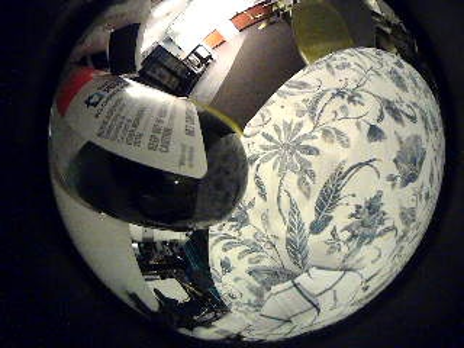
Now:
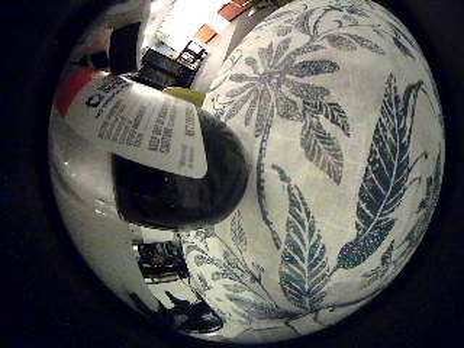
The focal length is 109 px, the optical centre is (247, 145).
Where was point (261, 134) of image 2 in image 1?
[281, 176]
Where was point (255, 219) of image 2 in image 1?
[275, 212]
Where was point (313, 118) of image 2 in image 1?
[303, 175]
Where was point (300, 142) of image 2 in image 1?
[296, 183]
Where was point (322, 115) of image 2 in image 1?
[306, 174]
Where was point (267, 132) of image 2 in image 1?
[283, 176]
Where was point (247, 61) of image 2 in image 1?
[274, 127]
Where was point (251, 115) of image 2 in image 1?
[276, 165]
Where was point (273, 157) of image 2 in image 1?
[286, 187]
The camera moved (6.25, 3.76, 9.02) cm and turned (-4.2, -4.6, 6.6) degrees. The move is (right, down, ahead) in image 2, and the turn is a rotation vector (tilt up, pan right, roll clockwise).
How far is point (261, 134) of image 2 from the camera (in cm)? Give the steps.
Same point in image 1: (281, 176)
Lens distortion: small
Corrected for the turn = (281, 176) rotated by (4.2, 4.6, -6.6) degrees = (293, 164)
Parallax in x = 293 − 261 = 32 px
Pixels from centre = 293 − 247 = 46 px
Depth = (focal length × move right − pixels from centre × move ahead) ÷ parallax = (109 × 6.25 − 46 × 9.02) ÷ 32 = (681.25 − 414.92) ÷ 32 = 266.33 ÷ 32 = 8.3 cm
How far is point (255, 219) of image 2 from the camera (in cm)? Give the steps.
Same point in image 1: (275, 212)
Lens distortion: too large to triangulate
Estimated depth ≈ 6.3 cm
